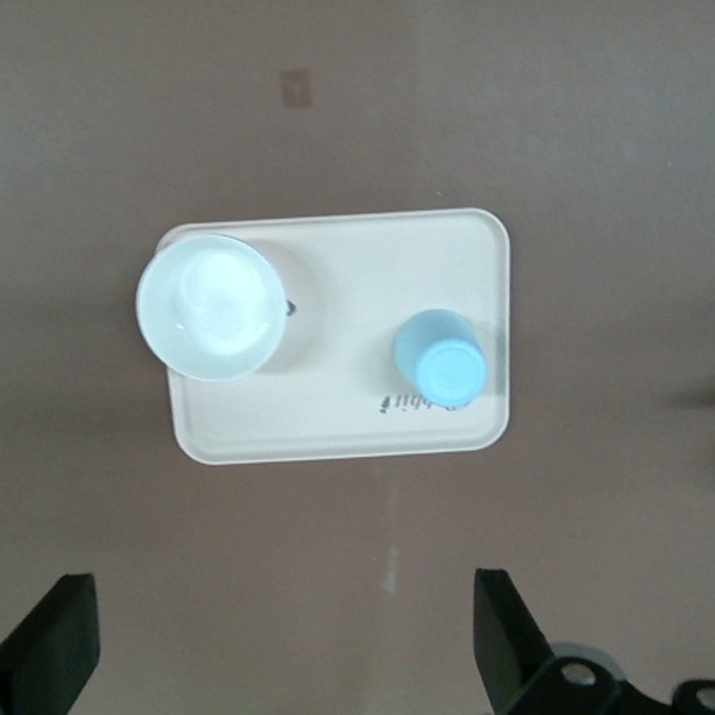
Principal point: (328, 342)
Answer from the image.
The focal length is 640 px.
Vector, fingertips to the matte light blue tumbler, camera axes x forward, y right, z up, cm. -> (32.4, 9.5, 5.2)
